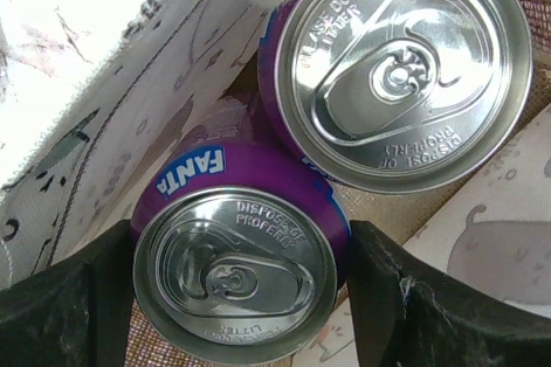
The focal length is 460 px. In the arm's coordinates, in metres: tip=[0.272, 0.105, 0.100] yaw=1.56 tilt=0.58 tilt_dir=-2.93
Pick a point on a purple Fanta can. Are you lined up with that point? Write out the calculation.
Purple Fanta can: pixel (234, 267)
Spot straight below the gripper: (244, 228)
Error right in the picture ≈ 0.003 m
Error up in the picture ≈ 0.005 m (measured in the arm's xy plane; from this camera angle, the point appears below the landing spot)
Picture right, in the arm's axes = (cos(yaw), sin(yaw)) = (cos(1.56), sin(1.56)) = (0.011, 1.000)
Picture up, in the arm's axes = (-sin(yaw), cos(yaw)) = (-1.000, 0.011)
Move = error right × picture right + error up × picture up = 0.003 × (0.011, 1.000) + 0.005 × (-1.000, 0.011) = (-0.005, 0.003) m
New position = tip + move = (0.272, 0.105) + (-0.005, 0.003) = (0.267, 0.108) m
Length of the move = √((-0.005)² + 0.003²) = 0.006 m
Lined up (within 0.02 m)? 0.006 < 0.02, so yes
